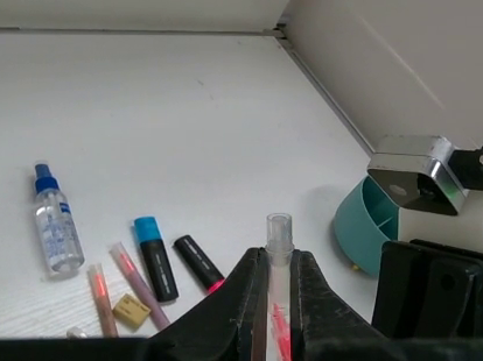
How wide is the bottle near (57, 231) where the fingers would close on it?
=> 3.5 centimeters
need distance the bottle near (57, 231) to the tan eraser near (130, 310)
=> 10.9 centimeters
